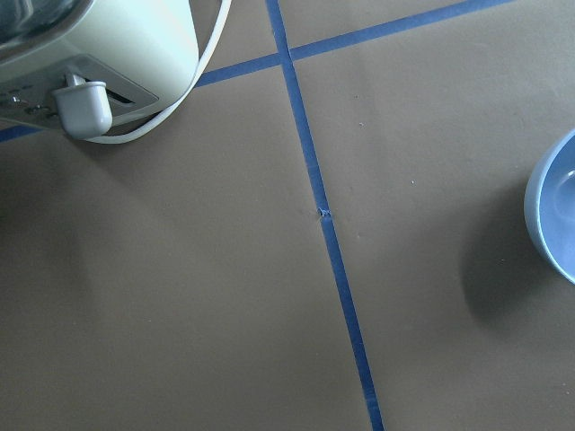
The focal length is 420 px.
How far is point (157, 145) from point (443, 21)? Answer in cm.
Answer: 25.3 centimetres
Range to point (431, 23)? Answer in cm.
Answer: 33.3 centimetres
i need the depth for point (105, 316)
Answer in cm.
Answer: 36.2 centimetres
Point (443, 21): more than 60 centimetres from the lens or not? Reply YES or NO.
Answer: NO
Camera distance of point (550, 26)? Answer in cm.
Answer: 32.8 centimetres
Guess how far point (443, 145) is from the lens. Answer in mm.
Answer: 338 millimetres
